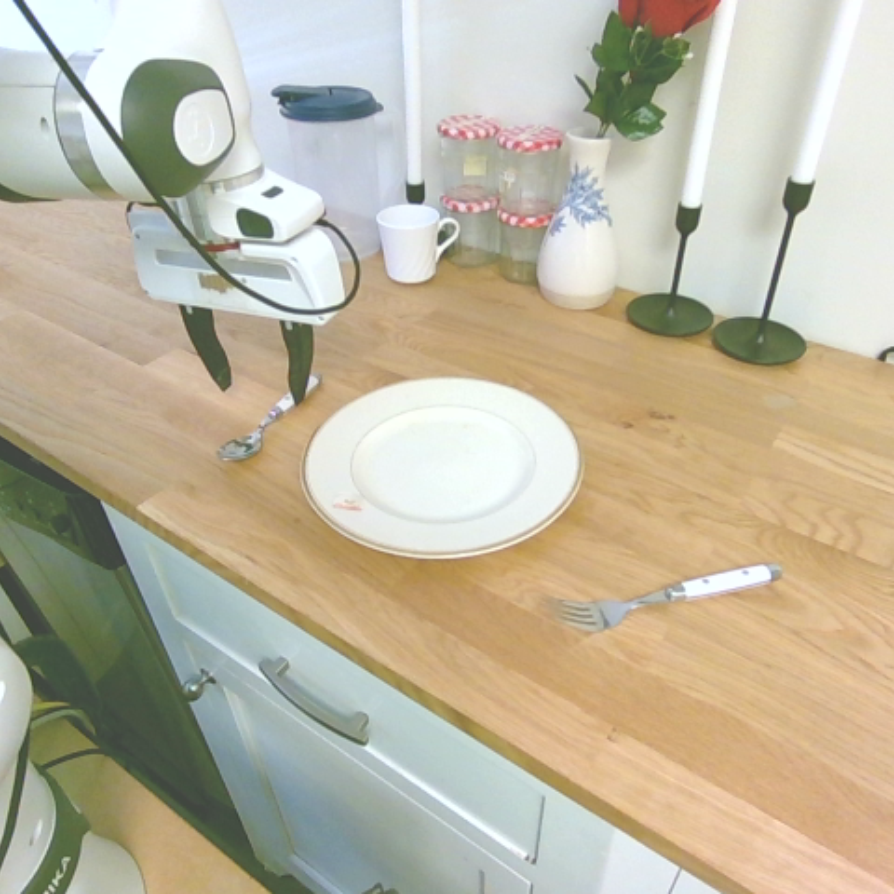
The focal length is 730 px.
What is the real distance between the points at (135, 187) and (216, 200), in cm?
9.2
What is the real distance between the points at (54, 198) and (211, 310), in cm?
19.2
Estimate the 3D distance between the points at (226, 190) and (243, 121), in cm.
5.4
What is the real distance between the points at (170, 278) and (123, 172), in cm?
19.8
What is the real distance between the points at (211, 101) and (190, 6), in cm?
7.1
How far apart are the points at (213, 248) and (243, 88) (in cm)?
12.6
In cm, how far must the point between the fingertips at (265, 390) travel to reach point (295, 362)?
7.1
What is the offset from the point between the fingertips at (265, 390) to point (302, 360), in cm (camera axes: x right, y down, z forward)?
4.8, -2.4, -4.6
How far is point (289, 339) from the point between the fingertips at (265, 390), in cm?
8.7
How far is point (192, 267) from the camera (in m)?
0.65
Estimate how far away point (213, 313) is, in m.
0.70
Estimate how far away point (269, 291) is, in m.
0.63
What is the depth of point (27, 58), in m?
0.47
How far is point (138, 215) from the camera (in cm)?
65.1
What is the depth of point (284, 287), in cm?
62.1
